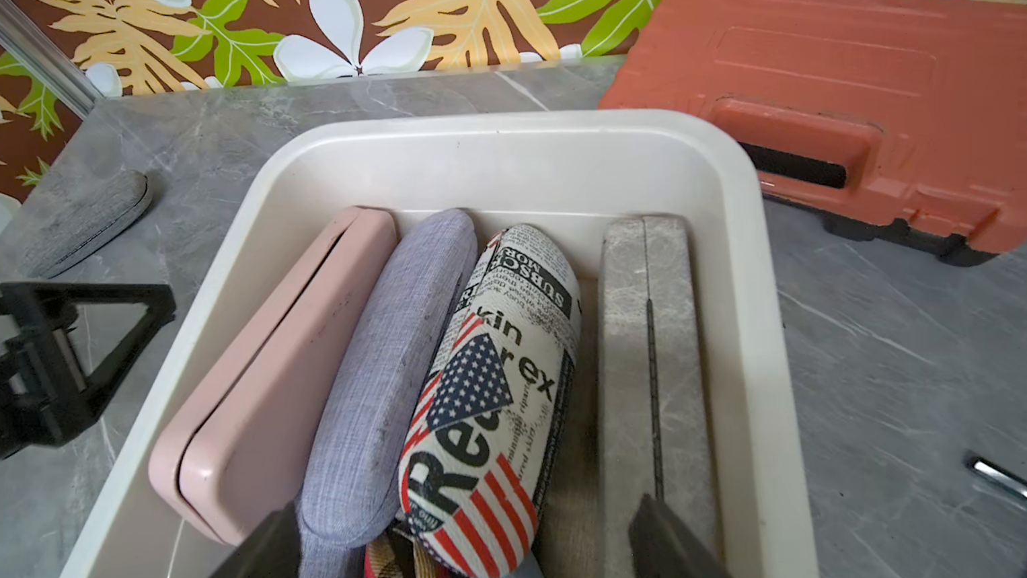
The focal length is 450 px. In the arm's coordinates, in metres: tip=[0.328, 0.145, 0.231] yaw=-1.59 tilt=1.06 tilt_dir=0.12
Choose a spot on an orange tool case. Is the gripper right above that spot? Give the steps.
Orange tool case: at (888, 100)
Spot straight below the gripper: (505, 559)
Offset right in the image ≈ 0.265 m
Offset up in the image ≈ 0.254 m
Image right, in the arm's axes = (cos(yaw), sin(yaw)) = (cos(-1.59), sin(-1.59)) = (-0.019, -1.000)
Image up, in the arm's axes = (-sin(yaw), cos(yaw)) = (1.000, -0.019)
Move = offset right × image right + offset up × image up = 0.265 × (-0.019, -1.000) + 0.254 × (1.000, -0.019) = (0.249, -0.270) m
Target = tip + move = (0.328, 0.145) + (0.249, -0.270) = (0.577, -0.125) m
Distance to move = √(0.249² + (-0.270)²) = 0.367 m
Lined up (within 0.02 m)? 0.367 ≥ 0.02, so no
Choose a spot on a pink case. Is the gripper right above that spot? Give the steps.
Pink case: at (233, 448)
Spot straight below the gripper: (505, 559)
Offset right in the image ≈ -0.093 m
Offset up in the image ≈ 0.031 m
Image right, in the arm's axes = (cos(yaw), sin(yaw)) = (cos(-1.59), sin(-1.59)) = (-0.019, -1.000)
Image up, in the arm's axes = (-sin(yaw), cos(yaw)) = (1.000, -0.019)
Move = offset right × image right + offset up × image up = -0.093 × (-0.019, -1.000) + 0.031 × (1.000, -0.019) = (0.033, 0.092) m
Target = tip + move = (0.328, 0.145) + (0.033, 0.092) = (0.361, 0.237) m
Distance to move = √(0.033² + 0.092²) = 0.098 m
Lined up (within 0.02 m)? 0.098 ≥ 0.02, so no
